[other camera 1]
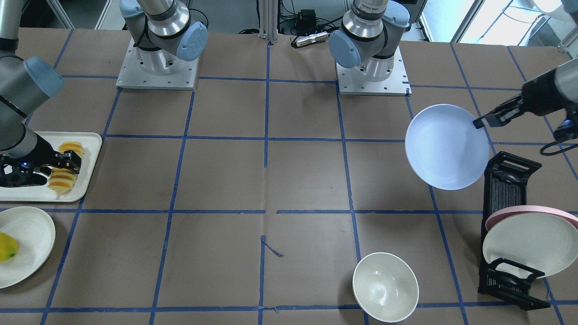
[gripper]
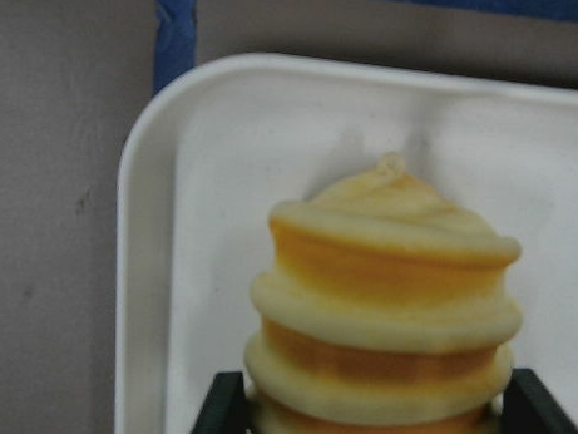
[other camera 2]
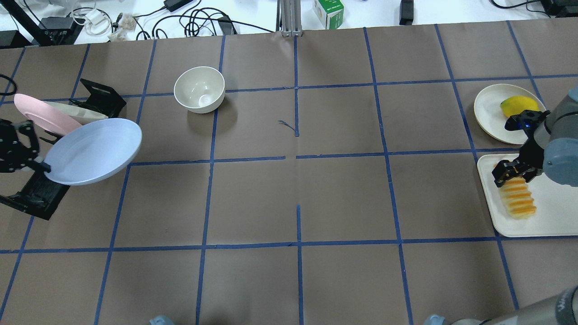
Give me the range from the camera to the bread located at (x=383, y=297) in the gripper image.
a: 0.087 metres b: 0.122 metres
b
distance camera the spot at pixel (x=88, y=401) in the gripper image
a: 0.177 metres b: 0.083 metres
a
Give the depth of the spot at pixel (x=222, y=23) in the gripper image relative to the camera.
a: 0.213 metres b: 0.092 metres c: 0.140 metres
c
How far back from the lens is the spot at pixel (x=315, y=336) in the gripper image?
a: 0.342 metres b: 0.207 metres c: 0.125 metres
c
